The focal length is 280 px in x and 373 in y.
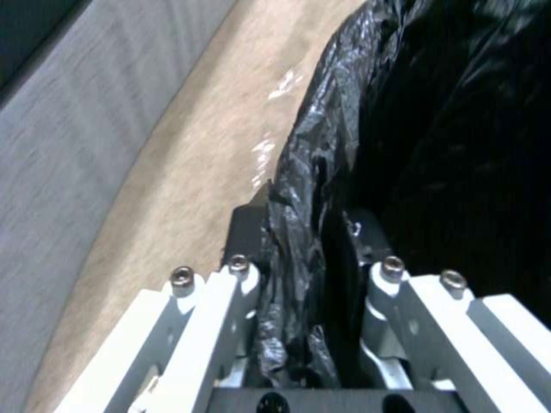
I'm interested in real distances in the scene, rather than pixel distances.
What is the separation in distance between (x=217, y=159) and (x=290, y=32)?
0.819 feet

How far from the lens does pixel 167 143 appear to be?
478 mm

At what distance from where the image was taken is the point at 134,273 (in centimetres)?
39.0

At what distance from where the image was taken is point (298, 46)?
532mm

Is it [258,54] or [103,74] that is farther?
[258,54]

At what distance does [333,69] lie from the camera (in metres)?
0.13

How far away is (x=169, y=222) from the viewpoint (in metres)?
0.42

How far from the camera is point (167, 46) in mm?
478

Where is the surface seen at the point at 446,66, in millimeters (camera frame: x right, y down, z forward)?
(97, -59, 157)

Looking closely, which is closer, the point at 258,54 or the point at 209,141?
the point at 209,141

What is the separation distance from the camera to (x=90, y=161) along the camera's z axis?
15.42 inches

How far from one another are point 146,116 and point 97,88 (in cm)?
10.4

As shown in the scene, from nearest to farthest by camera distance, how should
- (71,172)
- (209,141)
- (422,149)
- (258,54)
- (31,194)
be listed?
(422,149) → (31,194) → (71,172) → (209,141) → (258,54)

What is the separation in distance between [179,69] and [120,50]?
0.455 ft

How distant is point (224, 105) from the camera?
0.50 metres

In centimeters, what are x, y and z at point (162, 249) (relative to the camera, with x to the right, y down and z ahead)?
(-16.0, 4.8, 40.1)

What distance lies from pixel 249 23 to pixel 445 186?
1.596 feet
